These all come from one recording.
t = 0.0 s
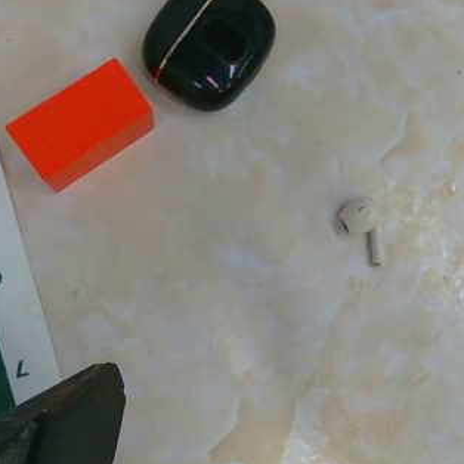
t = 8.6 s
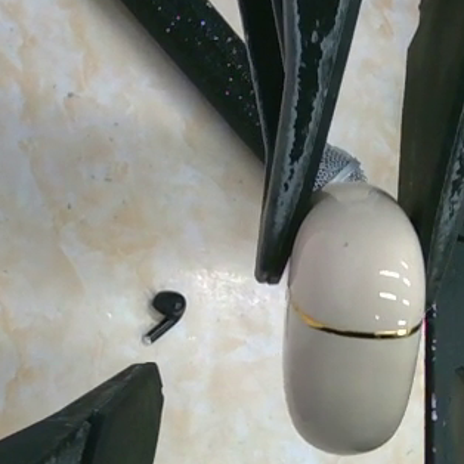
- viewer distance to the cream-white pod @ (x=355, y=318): 97 millimeters
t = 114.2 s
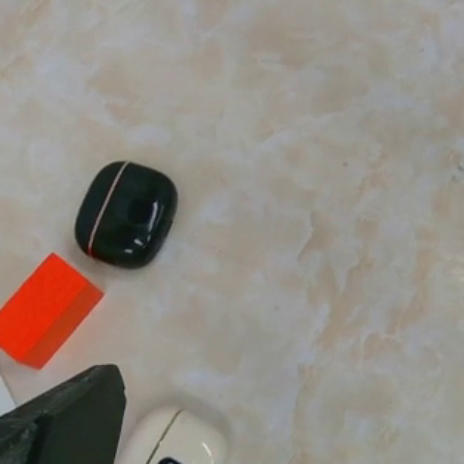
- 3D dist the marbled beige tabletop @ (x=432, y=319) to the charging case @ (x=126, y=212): 160 millimeters
